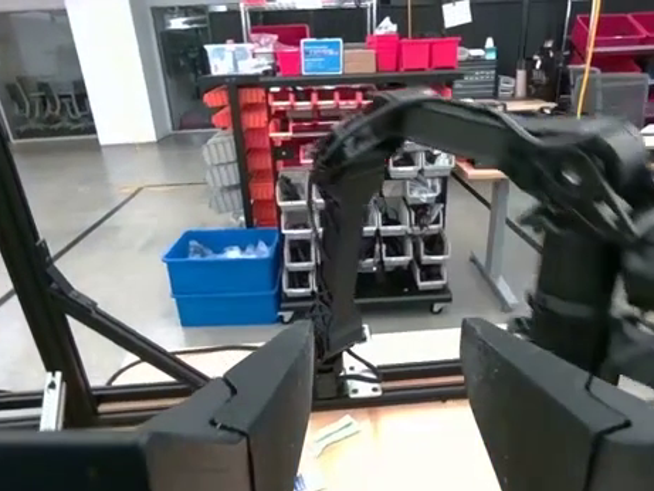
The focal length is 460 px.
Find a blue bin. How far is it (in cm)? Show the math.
Location: (217, 276)
Opposite edges: (165, 263), (278, 259)
Size in pixels = √((278 − 165)² + (263 − 259)²) = 113 px
Real size ≈ 57.3 cm
Distance = focal length × real size ÷ size in pixels = 460 × 57.3 ÷ 113 = 233.3 cm
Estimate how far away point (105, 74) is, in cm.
540.5
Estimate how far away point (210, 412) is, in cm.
6.2
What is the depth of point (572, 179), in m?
0.31
